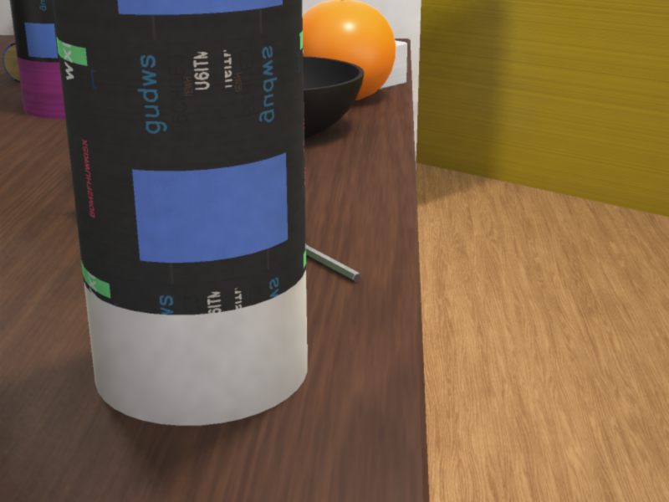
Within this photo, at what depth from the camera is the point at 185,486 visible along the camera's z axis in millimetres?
284

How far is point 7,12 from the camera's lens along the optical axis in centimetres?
101.5

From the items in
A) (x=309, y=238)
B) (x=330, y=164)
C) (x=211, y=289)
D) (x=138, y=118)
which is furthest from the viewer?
(x=330, y=164)

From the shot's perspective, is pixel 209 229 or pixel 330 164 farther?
pixel 330 164

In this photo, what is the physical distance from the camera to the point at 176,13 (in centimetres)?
26.4

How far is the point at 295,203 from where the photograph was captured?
310 millimetres

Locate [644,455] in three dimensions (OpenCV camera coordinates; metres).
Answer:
(0.605, 0.399, 1.882)

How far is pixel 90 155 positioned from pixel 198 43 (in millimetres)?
50

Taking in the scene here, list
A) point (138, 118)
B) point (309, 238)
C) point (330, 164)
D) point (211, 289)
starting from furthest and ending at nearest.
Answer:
point (330, 164)
point (309, 238)
point (211, 289)
point (138, 118)

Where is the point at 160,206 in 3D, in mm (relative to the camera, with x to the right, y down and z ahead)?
(-51, -13, 285)

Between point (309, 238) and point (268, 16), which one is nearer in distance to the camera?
point (268, 16)

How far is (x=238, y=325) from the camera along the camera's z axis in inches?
12.00

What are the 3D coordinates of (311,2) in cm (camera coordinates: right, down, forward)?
(-2.4, -25.6, 99.0)

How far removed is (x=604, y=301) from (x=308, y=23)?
200.0 cm

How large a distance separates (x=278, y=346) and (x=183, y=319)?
36 millimetres

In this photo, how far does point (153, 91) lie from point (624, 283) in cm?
251.5

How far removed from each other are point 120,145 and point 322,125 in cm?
34.1

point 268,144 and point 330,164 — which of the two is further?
point 330,164

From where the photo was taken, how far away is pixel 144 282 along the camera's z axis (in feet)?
0.971

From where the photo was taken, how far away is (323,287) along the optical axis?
16.30 inches

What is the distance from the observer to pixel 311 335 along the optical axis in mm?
373

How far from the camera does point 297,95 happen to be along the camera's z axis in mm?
300

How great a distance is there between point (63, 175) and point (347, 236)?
191 mm
